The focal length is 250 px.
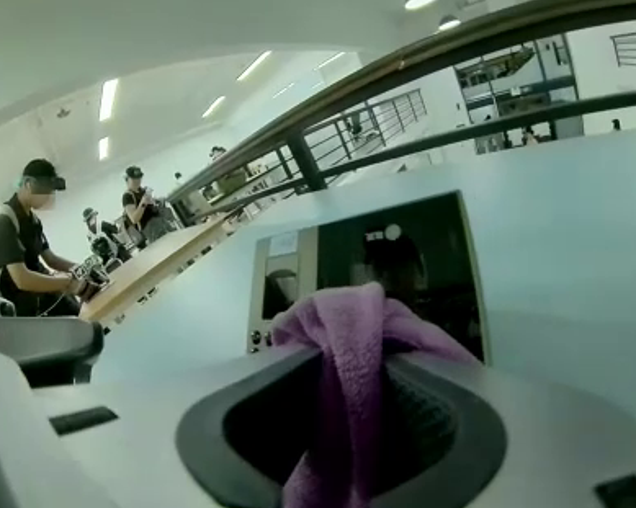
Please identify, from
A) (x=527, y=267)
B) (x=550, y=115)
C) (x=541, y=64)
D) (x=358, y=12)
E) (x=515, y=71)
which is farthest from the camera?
(x=515, y=71)

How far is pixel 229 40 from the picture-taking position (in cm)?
207.3

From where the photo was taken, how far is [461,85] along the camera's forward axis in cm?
494.4

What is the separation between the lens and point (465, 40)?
1.095 ft

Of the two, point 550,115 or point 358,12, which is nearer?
point 550,115

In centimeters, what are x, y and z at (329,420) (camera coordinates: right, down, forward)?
(0.4, 7.4, 10.0)

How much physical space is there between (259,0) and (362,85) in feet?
9.539

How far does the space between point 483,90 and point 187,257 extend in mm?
7476

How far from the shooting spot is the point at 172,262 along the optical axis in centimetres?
107.1

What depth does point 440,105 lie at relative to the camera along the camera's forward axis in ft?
17.391

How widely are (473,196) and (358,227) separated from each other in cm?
25.4

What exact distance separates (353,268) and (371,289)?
0.123ft

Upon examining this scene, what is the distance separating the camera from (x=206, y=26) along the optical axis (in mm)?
1800

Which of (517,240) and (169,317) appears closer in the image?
(517,240)

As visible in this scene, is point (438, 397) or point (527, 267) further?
point (527, 267)

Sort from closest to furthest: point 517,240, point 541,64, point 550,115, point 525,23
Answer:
point 517,240, point 525,23, point 550,115, point 541,64

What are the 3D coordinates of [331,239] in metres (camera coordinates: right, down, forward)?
(0.008, -0.009, 0.158)

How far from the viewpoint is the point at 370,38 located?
3543 millimetres

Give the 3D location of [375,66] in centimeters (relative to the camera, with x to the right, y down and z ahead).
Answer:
(13.0, -45.1, 47.9)

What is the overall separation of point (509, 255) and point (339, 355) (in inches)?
7.59

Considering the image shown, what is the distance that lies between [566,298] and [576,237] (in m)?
0.078

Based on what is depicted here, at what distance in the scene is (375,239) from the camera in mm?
139

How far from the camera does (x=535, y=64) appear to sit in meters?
3.492
